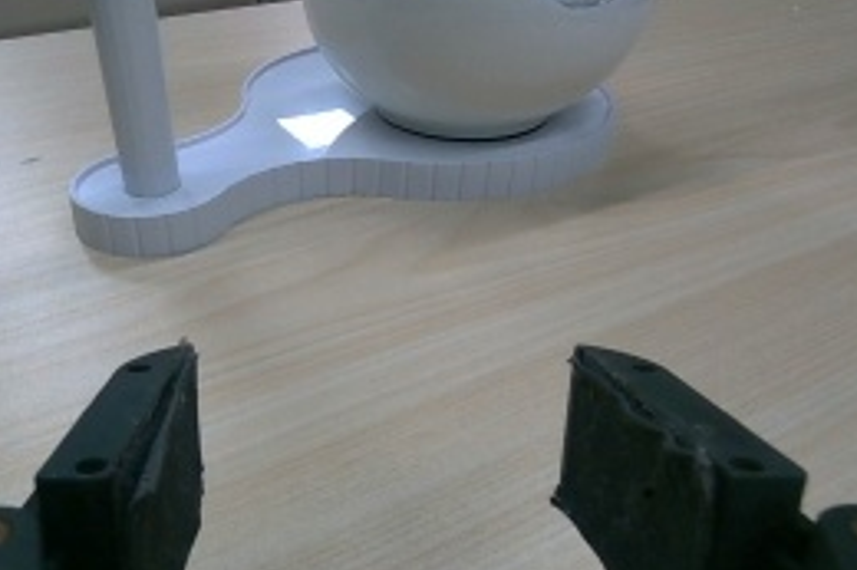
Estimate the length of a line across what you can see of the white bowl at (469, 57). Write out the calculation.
Real span ≈ 11.2 cm
Opposite edges: (321, 44), (631, 44)
Span in pixels = 631 - 321 = 310 px
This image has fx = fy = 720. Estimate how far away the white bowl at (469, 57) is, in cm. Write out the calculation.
Depth = focal length · real span / span in pixels = 720 · 11.2 / 310 = 26.0 cm
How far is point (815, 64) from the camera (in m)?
0.41
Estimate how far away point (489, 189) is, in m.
0.27
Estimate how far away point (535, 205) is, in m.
0.27
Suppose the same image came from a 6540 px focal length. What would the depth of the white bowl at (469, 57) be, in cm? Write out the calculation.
Depth = focal length · real span / span in pixels = 6540 · 11.2 / 310 = 236.3 cm
